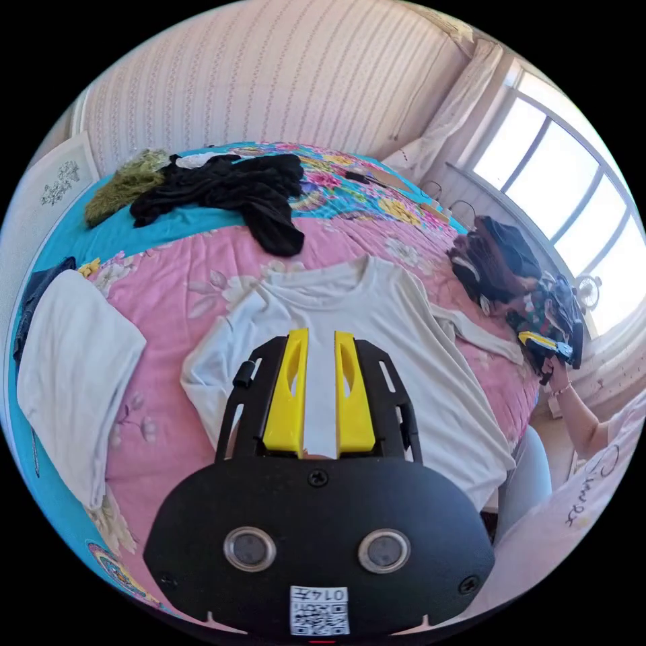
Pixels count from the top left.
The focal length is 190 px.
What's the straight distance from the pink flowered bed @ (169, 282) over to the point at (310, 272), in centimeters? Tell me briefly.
I'd say 26.4 cm.
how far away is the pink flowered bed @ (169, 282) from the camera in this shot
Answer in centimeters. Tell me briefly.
Looks like 26.0 cm.
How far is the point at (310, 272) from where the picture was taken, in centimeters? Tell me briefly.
Somewhere near 35.2 cm.
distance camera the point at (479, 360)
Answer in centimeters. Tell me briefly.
Maybe 37.9 cm.
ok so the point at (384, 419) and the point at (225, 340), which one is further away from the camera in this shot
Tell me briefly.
It would be the point at (225, 340).
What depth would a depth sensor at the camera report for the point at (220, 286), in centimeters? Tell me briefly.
The point at (220, 286) sits about 28.3 cm away.
